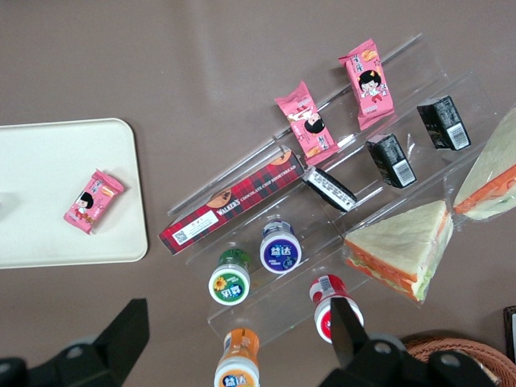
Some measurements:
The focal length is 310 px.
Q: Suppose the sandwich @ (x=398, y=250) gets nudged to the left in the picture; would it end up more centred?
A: yes
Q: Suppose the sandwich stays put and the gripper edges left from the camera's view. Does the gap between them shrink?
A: no
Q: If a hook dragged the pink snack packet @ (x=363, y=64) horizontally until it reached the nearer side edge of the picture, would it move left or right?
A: right
